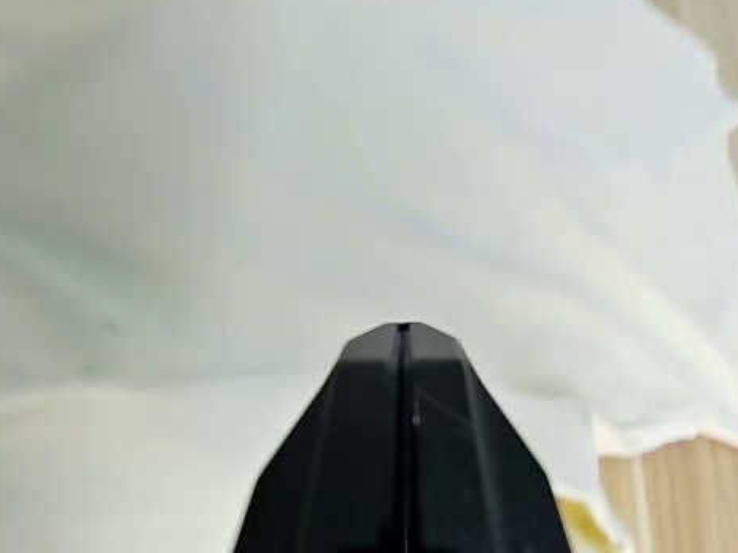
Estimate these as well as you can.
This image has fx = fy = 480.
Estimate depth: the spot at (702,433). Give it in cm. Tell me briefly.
Depth: 25.5cm.
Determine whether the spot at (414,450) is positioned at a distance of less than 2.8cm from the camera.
No
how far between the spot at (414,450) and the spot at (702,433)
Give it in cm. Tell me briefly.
Roughly 26.3cm in a straight line.
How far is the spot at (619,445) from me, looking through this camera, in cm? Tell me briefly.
It's about 21.2cm away.
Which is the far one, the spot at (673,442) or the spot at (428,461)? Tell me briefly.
Looks like the spot at (673,442).
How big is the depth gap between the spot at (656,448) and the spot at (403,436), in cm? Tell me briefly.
I'd say 16.3cm.
